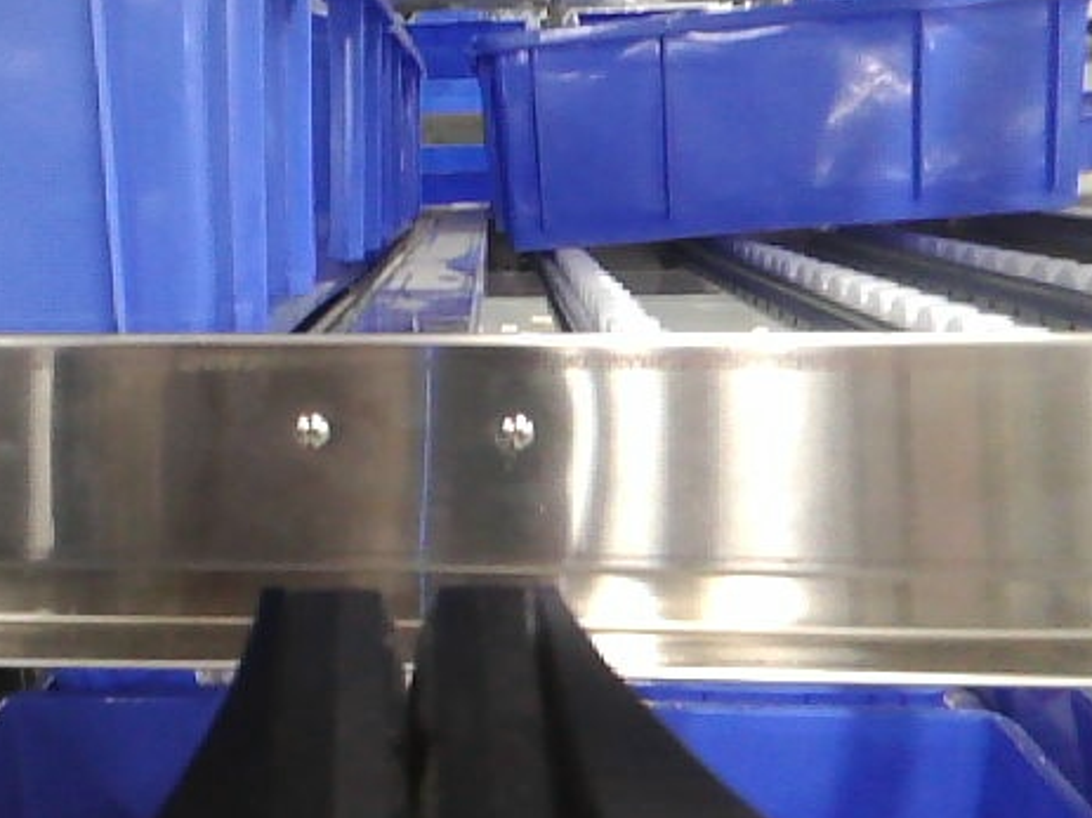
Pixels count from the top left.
Q: From end to end, how long is the tilted bin near 779,109? Tell me briefly.
A: Around 444 mm long.
Q: Looking at the picture, what's the actual width of the tilted bin near 779,109? Tell me briefly.
A: Something like 170 mm.
Q: depth of the steel rail near 402,472
Answer in a sentence.
A: The depth is 323 mm.
